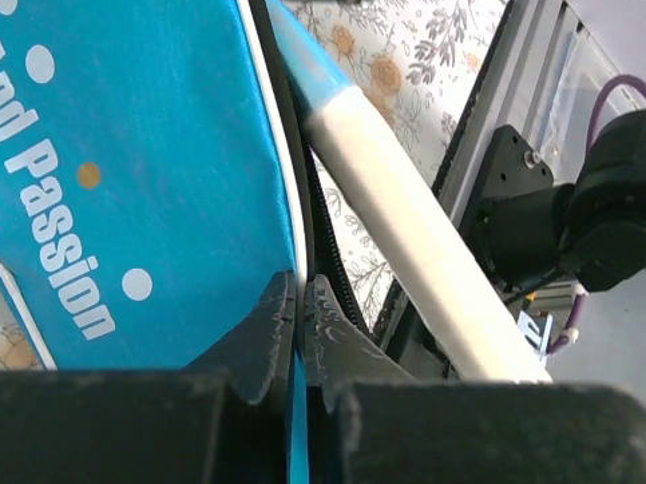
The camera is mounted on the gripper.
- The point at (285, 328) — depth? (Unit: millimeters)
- Maybe 102 millimeters.
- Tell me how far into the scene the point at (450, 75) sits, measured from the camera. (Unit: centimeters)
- It's about 40.0 centimeters away.
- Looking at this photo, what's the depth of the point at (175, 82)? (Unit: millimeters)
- The camera is 142 millimeters from the point at (175, 82).
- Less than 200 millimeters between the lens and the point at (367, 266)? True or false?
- False
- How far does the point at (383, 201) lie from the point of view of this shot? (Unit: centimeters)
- 16.5 centimeters from the camera.
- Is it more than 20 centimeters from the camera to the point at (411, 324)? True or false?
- True
